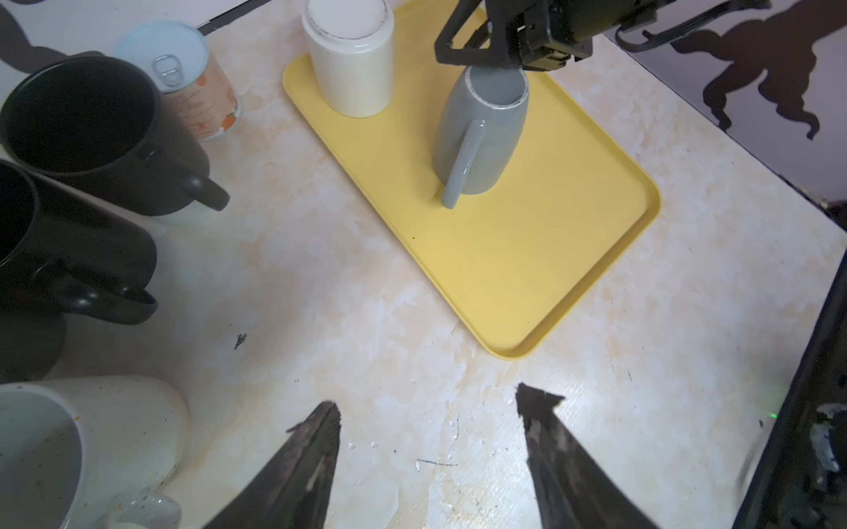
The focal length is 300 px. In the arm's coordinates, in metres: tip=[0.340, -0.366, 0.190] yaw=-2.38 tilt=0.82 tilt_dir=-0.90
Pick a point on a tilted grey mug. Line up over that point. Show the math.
Tilted grey mug: at (485, 124)
Going straight down, the gripper lands at: (406, 387)
Offset right in the image ≈ 0.056 m
Offset up in the image ≈ 0.187 m
Image right, in the arm's axes = (cos(yaw), sin(yaw)) = (cos(-2.38), sin(-2.38)) = (-0.724, -0.690)
Image up, in the arm's axes = (-sin(yaw), cos(yaw)) = (0.690, -0.724)
Move = offset right * image right + offset up * image up = 0.056 * (-0.724, -0.690) + 0.187 * (0.690, -0.724) = (0.088, -0.174) m
Target = tip + move = (0.340, -0.366) + (0.088, -0.174) = (0.428, -0.540) m
Distance to move = sqrt(0.088^2 + (-0.174)^2) = 0.195 m
Already lined up (within 0.02 m)? 0.195 >= 0.02, so no
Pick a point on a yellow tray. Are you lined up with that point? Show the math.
Yellow tray: at (549, 256)
Going straight down, the gripper lands at: (406, 387)
Offset right in the image ≈ 0.146 m
Offset up in the image ≈ 0.117 m
Image right, in the arm's axes = (cos(yaw), sin(yaw)) = (cos(-2.38), sin(-2.38)) = (-0.724, -0.690)
Image up, in the arm's axes = (-sin(yaw), cos(yaw)) = (0.690, -0.724)
Move = offset right * image right + offset up * image up = 0.146 * (-0.724, -0.690) + 0.117 * (0.690, -0.724) = (-0.025, -0.185) m
Target = tip + move = (0.340, -0.366) + (-0.025, -0.185) = (0.315, -0.551) m
Distance to move = sqrt((-0.025)^2 + (-0.185)^2) = 0.187 m
Lined up (within 0.02 m)? 0.187 >= 0.02, so no
